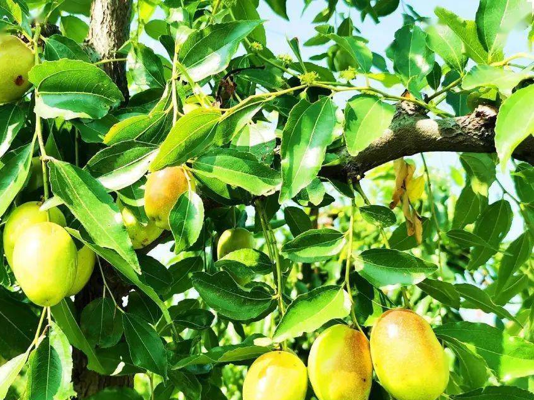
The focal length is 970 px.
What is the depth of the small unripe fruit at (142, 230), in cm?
50.7
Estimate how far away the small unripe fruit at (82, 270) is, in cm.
47.9
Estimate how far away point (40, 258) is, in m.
0.417
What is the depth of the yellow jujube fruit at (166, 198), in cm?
46.4
